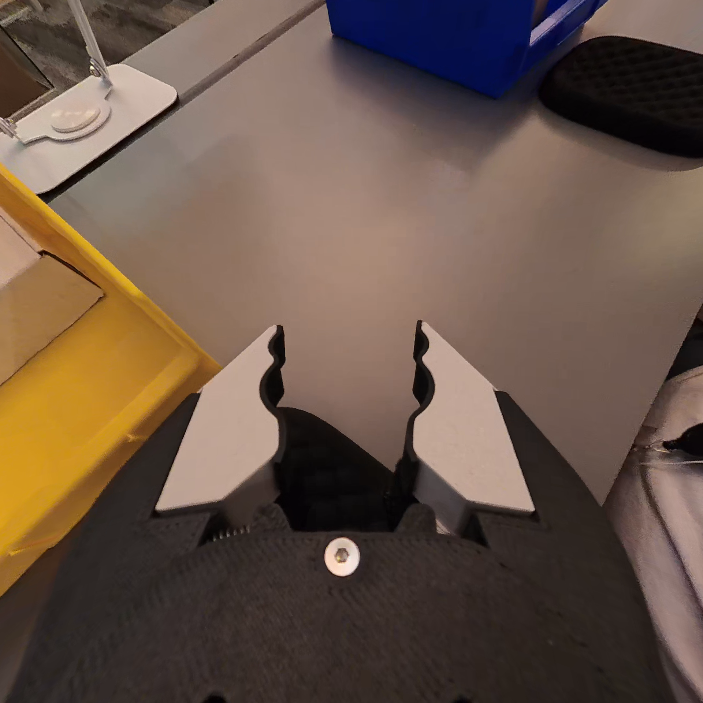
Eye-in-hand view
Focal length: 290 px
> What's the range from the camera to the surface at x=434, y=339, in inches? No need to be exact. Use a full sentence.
In camera coordinates, the surface at x=434, y=339 has a depth of 5 inches.
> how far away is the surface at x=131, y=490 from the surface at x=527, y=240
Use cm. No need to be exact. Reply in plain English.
Straight-line distance, the surface at x=527, y=240 to the surface at x=131, y=490: 31 centimeters.
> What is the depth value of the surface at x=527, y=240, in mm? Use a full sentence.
The estimated depth of the surface at x=527, y=240 from the camera is 258 millimeters.
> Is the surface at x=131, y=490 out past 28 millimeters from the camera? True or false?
true
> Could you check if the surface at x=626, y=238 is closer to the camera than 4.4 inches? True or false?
false
